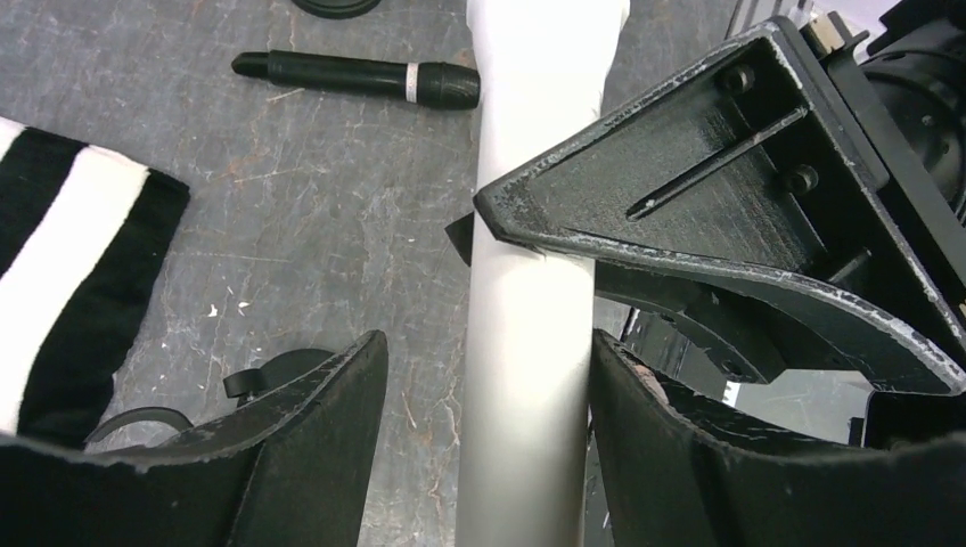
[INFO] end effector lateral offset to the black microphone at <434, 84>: 0.05 m to the left
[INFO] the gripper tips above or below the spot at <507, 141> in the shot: below
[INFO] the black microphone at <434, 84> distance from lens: 0.47 m
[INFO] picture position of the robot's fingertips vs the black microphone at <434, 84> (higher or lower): lower
